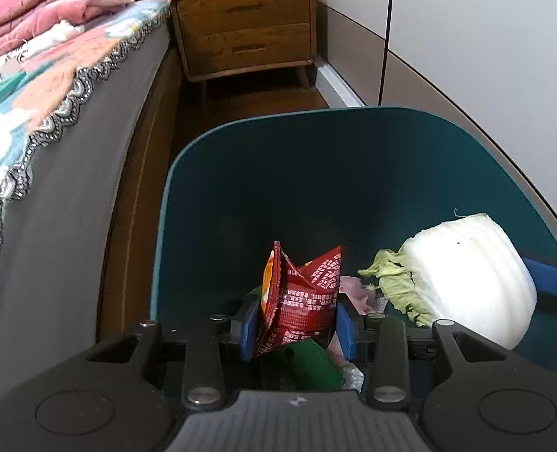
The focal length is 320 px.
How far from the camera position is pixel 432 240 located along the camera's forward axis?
0.430ft

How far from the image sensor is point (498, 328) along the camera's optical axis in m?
0.104

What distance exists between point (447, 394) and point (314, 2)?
109.7cm

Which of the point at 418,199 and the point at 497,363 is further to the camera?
the point at 418,199

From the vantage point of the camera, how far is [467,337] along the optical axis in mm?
76

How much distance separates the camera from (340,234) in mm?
308

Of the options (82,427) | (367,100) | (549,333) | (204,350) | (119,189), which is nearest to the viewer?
(82,427)

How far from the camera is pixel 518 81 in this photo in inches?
10.53

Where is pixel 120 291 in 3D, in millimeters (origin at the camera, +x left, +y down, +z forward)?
(184, 76, 330)

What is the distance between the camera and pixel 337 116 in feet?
0.727

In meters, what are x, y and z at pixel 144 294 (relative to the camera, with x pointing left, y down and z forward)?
(0.178, 0.090, 0.386)

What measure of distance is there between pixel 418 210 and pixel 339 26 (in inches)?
31.07

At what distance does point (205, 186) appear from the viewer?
21.3cm

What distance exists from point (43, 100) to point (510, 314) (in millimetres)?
441

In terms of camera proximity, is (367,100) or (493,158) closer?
(493,158)

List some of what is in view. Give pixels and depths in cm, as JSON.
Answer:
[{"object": "white cabbage stump", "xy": [464, 278], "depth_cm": 11.6}, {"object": "wooden floor", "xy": [252, 102], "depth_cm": 104.1}, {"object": "red snack wrapper", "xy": [300, 296], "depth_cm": 12.6}, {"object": "wooden nightstand", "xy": [244, 26], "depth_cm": 86.5}, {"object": "bed", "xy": [88, 148], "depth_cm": 32.4}]

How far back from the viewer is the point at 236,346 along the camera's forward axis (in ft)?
0.305

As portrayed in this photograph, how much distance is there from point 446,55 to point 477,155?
0.321 metres
